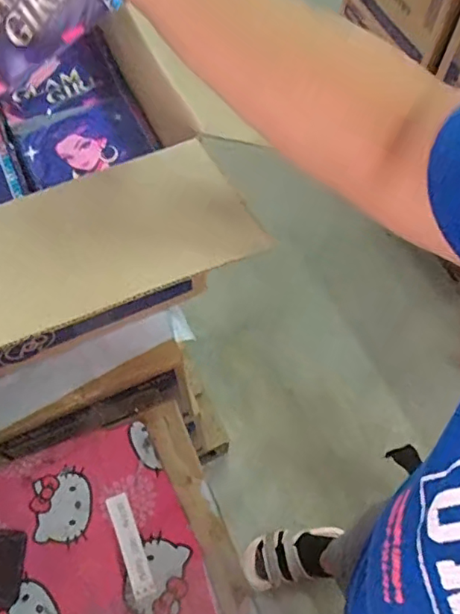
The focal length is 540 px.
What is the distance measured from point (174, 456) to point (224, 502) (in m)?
0.72

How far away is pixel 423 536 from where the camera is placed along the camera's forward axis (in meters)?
0.25

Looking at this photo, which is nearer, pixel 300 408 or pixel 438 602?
pixel 438 602

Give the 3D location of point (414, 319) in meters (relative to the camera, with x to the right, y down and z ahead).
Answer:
(0.473, 0.037, 1.401)

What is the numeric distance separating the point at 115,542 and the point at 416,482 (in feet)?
1.45

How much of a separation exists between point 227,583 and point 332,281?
0.97 metres

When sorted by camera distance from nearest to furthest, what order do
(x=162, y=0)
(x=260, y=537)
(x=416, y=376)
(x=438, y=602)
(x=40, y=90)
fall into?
(x=438, y=602) < (x=162, y=0) < (x=40, y=90) < (x=260, y=537) < (x=416, y=376)

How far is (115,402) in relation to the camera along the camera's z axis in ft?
2.46

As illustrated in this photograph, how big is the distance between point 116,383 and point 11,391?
0.14 m

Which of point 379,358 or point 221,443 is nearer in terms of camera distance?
point 221,443

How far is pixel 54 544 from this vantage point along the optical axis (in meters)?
0.60

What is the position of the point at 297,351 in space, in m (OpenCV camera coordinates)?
(0.182, 0.124, 1.457)

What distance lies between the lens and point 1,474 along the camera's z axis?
0.64 m

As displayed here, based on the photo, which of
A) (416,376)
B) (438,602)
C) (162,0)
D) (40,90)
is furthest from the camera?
(416,376)

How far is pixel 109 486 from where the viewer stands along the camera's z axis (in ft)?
2.09

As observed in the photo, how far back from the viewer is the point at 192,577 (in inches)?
23.30

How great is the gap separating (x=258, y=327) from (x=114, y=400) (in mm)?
756

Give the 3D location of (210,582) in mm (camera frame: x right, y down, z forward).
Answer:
(-22, 308, 584)

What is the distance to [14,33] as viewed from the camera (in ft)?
1.45

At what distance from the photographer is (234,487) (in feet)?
4.33

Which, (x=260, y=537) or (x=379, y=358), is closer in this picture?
(x=260, y=537)

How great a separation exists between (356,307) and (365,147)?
1.11 metres

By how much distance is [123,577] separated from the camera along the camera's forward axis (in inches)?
23.26
